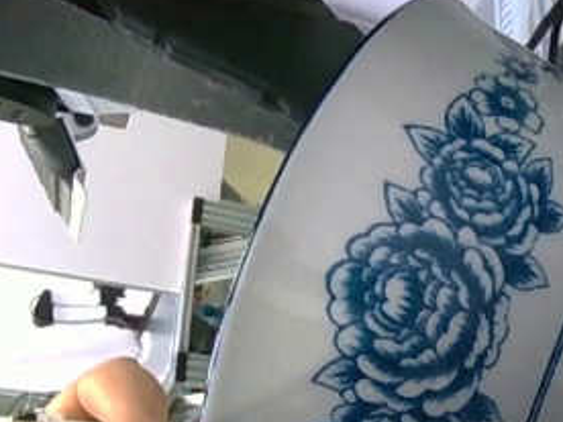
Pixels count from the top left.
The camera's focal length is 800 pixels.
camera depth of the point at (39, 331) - 3.3 m
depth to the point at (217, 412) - 0.1 m
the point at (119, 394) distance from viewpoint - 1.2 m
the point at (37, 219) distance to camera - 2.4 m
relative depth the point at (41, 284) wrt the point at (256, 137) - 3.2 m
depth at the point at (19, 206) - 2.4 m
